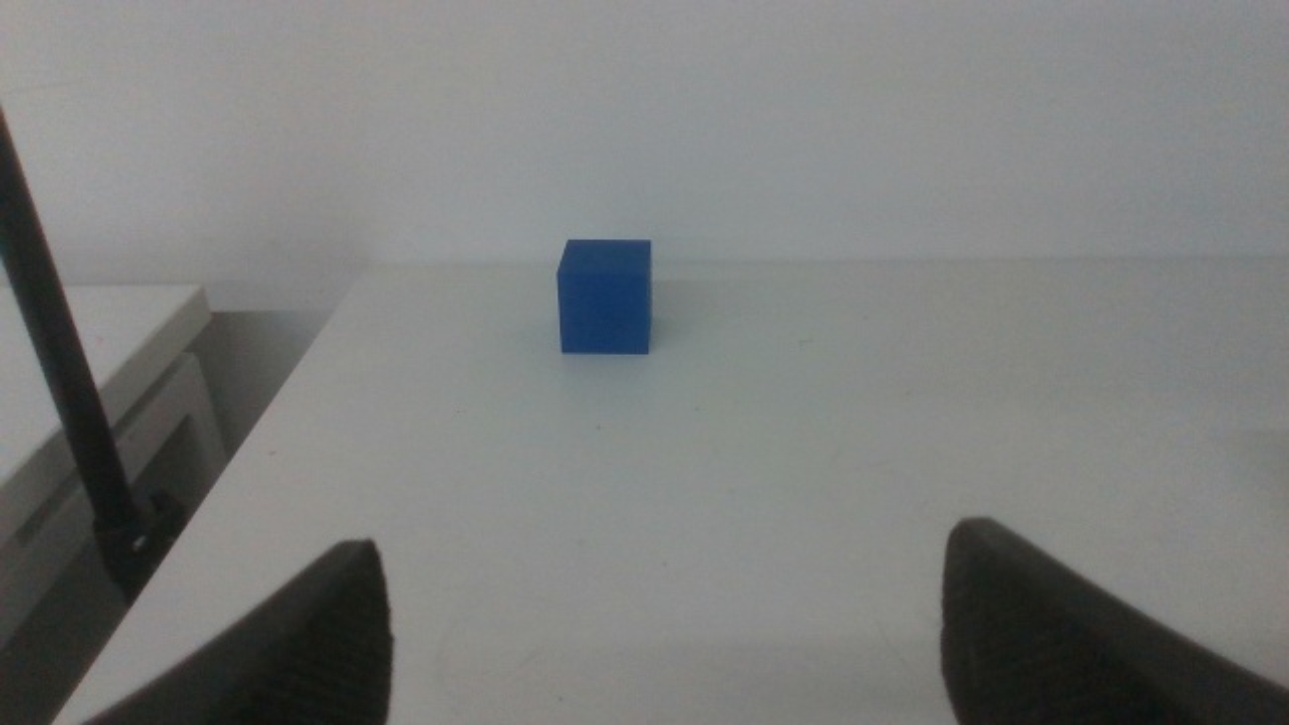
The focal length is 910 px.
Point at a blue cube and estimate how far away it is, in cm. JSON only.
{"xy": [603, 297], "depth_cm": 51.4}
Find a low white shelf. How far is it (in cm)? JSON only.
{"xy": [131, 337], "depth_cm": 55.5}
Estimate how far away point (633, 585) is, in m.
0.367
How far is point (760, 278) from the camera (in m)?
0.631
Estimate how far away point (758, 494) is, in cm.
41.8
